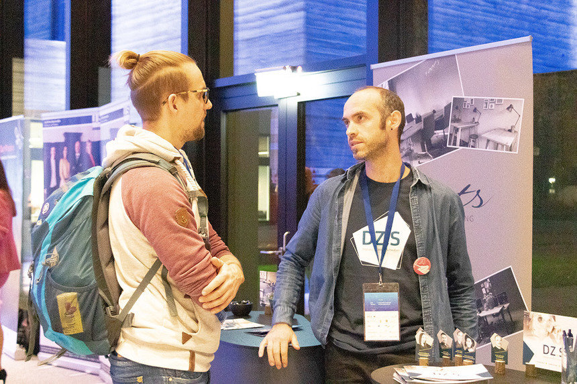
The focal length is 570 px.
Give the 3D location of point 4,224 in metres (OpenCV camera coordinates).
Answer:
(-1.86, 0.21, 3.75)

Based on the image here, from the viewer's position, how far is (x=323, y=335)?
209 cm

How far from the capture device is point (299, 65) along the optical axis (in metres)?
4.66

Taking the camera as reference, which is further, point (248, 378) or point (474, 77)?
point (474, 77)

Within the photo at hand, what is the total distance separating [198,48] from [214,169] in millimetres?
1137

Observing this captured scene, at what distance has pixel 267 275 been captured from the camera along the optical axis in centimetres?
352

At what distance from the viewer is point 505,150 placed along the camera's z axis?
3.16 meters

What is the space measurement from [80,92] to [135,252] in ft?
16.8

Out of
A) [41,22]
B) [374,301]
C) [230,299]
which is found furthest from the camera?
[41,22]

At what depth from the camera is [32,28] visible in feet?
19.3

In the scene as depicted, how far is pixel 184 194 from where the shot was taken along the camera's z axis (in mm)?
1368

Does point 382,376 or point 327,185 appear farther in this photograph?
point 327,185

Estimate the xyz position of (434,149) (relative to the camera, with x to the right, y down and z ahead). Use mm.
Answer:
(875, -253, 3424)

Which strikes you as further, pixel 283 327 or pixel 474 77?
pixel 474 77

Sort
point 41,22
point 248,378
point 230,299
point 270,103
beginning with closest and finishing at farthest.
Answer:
1. point 230,299
2. point 248,378
3. point 270,103
4. point 41,22

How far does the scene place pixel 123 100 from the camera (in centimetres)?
478

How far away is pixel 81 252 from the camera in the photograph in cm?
137

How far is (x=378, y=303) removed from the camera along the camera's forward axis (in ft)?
6.54

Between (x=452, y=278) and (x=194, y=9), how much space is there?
403cm

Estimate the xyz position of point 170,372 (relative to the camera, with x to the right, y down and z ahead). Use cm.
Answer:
(-29, 44, 139)

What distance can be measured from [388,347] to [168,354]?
2.89 ft

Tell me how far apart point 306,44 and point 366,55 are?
0.79m

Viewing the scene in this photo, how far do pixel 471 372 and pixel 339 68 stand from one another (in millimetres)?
3069
